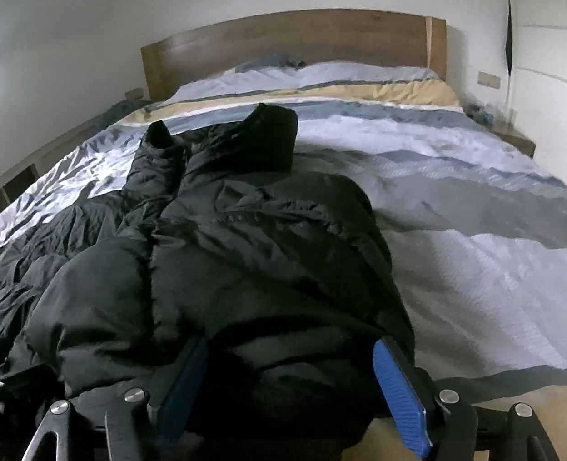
What's the depth of the wooden headboard at pixel 285,42 in this frame in millimetres?
That's 1347 millimetres.
Tell me how far into the scene the bed at pixel 490,238 sits, measured from the camera. Answer in millimetres.
264 millimetres, roughly.
The spot at 526,257 further away than the spot at 392,138?
no
camera to the spot at 144,111 distance pls
Answer in millimetres.
About 1332 millimetres.
What is the depth separation between the spot at 424,428 and the spot at 280,451, the farther of the two in millimetres?
34 millimetres farther.
